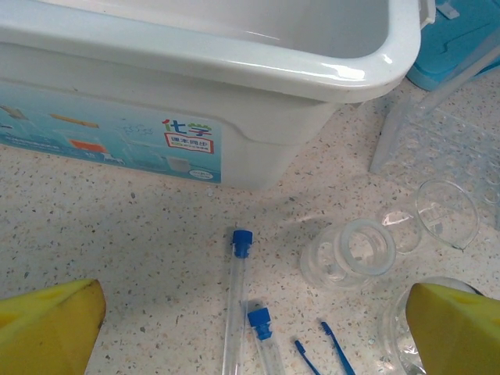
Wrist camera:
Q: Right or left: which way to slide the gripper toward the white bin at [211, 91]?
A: Left
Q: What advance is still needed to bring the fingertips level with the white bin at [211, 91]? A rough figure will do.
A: 63 millimeters
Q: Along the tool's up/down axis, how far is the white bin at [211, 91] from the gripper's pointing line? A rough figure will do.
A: 51 millimeters up
